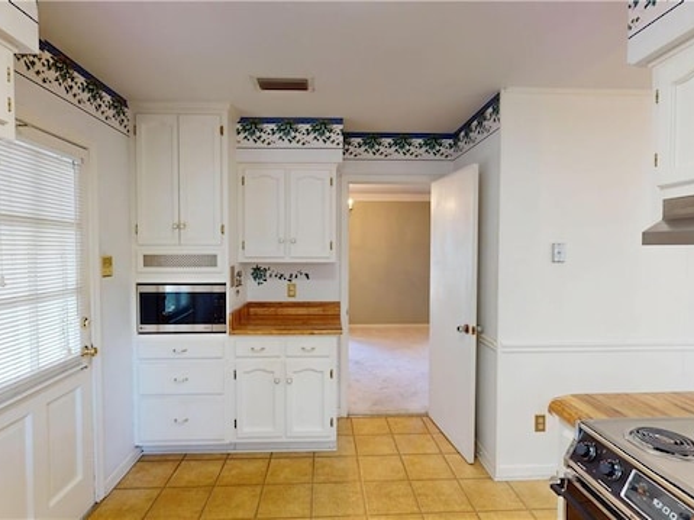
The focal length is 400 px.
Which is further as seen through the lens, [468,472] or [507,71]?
[468,472]

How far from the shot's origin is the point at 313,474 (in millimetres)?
2587

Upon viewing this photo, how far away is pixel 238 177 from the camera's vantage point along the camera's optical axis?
3057 mm

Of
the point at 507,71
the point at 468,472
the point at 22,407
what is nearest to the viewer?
the point at 22,407

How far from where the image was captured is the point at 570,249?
8.18 feet

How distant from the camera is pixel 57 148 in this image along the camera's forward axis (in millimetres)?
1900

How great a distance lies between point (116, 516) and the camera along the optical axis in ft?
7.10

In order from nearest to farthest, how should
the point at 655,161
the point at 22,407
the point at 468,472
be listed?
the point at 655,161 < the point at 22,407 < the point at 468,472

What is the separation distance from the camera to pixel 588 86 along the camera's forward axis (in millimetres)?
2384

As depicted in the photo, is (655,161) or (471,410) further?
(471,410)

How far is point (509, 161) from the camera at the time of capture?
2.47m

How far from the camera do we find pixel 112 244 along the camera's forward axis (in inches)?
95.4

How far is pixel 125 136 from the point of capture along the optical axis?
8.52ft

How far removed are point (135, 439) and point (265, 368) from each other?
99 cm

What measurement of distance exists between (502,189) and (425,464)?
1871 mm

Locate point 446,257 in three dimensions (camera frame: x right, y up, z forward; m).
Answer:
(0.75, 0.02, 3.07)

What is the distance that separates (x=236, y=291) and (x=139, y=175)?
1040mm

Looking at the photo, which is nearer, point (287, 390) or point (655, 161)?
point (655, 161)

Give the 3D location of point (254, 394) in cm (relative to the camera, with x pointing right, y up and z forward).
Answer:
(-65, -94, 281)

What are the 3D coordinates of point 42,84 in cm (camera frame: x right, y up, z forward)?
(-139, 80, 182)

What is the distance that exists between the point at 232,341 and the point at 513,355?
1.84m

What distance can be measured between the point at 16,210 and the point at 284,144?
1795mm

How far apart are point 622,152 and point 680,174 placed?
152cm
